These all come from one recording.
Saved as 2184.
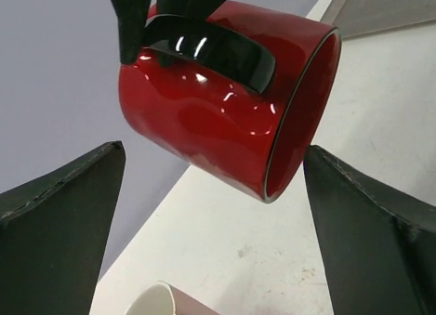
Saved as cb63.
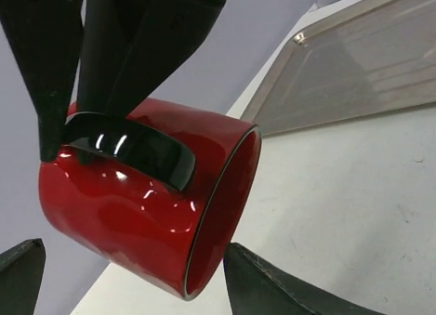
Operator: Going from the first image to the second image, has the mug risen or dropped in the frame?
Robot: Dropped.
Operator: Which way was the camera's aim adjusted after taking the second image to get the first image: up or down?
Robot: Down.
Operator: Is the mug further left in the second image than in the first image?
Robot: Yes.
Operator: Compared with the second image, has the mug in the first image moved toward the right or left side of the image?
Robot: Right.
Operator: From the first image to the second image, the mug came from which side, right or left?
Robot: Right.
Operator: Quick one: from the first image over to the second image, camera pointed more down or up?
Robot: Up.
